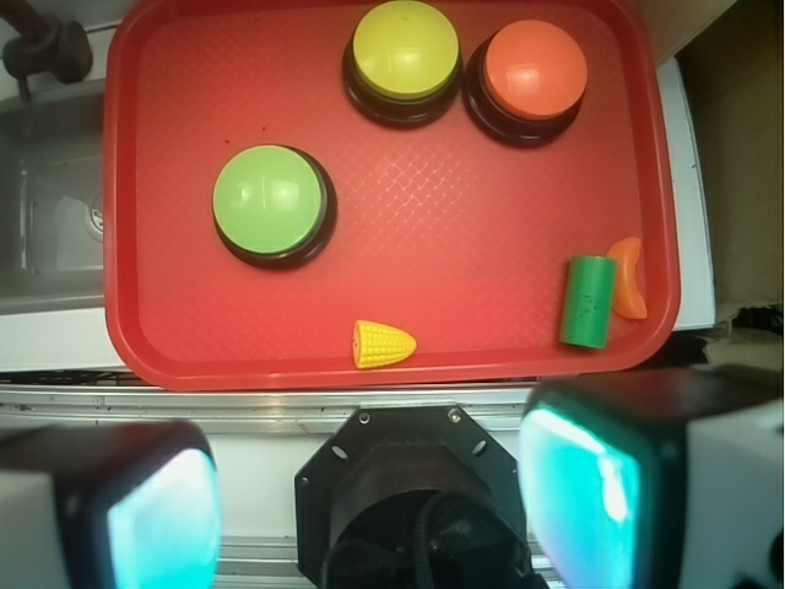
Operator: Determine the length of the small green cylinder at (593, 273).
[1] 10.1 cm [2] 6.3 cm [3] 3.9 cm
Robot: 2
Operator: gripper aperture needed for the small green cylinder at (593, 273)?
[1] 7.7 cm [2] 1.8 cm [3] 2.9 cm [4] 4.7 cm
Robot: 3
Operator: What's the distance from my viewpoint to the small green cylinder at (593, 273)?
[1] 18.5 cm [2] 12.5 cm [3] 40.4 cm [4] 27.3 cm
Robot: 4
